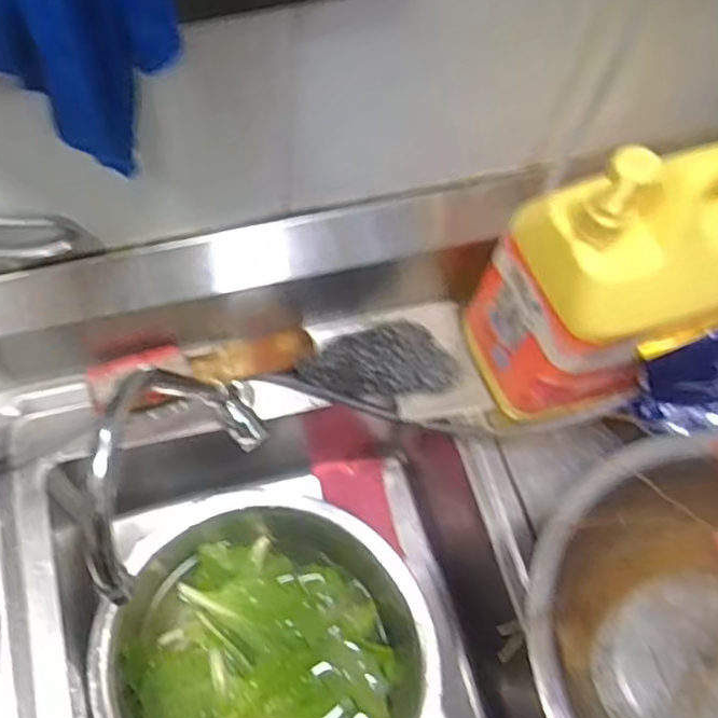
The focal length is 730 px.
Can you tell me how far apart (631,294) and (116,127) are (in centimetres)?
37.3

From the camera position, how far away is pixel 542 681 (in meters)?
0.535

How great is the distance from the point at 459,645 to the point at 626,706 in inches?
8.83

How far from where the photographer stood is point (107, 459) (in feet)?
1.391

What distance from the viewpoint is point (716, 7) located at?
0.636 m

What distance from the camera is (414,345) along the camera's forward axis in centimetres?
70.8

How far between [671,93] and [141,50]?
48.7 cm

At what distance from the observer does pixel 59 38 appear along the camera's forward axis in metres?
0.363

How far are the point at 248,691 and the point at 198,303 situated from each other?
1.327 feet

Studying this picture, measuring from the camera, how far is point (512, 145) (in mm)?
693

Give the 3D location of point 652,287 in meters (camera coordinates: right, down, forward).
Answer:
(0.204, -0.047, 0.572)

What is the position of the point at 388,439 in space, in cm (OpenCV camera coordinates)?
(3.0, 10.0, 88.8)

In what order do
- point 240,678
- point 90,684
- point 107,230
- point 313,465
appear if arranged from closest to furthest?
point 107,230 < point 90,684 < point 240,678 < point 313,465

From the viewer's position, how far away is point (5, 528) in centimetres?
62.0

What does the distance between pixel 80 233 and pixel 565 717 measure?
52.0cm

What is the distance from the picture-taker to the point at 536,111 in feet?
2.161

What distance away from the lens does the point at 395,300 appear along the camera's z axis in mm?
797

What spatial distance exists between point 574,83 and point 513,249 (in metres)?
0.131

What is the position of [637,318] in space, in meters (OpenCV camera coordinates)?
(0.199, -0.026, 0.586)

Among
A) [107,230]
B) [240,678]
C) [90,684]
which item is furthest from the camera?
[240,678]

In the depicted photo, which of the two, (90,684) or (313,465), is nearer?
(90,684)

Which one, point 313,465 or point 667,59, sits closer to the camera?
point 667,59
